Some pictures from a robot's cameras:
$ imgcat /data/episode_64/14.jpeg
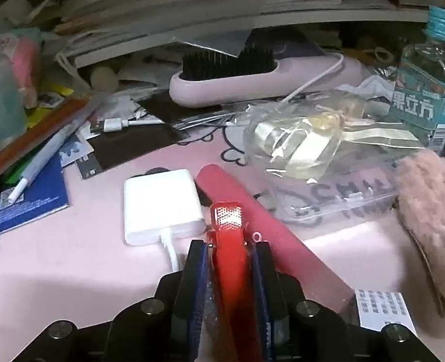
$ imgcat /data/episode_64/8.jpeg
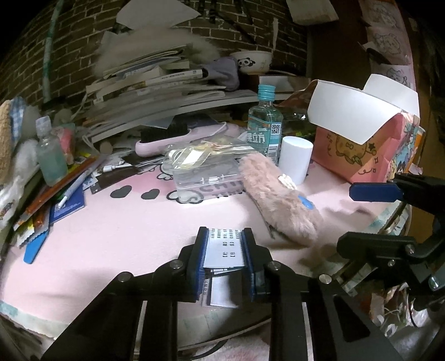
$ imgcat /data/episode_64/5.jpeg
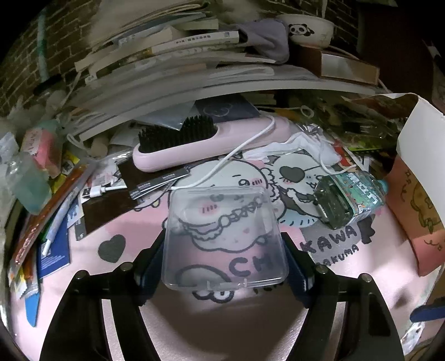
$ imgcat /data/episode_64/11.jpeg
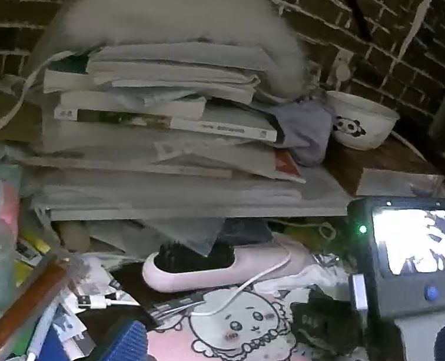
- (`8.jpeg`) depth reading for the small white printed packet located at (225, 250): 10.1 cm.
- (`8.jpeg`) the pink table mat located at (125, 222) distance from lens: 14.3 cm.
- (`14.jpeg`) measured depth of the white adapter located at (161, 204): 15.3 cm.
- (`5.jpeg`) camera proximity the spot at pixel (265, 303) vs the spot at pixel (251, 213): The spot at pixel (265, 303).
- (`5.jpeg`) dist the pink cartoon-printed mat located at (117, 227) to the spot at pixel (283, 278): 14.0 cm.
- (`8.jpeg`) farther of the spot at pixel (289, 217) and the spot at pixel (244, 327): The spot at pixel (289, 217).
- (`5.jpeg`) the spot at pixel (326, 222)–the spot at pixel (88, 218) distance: 22.9 cm.
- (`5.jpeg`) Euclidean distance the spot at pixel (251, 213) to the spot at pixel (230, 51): 21.7 cm.
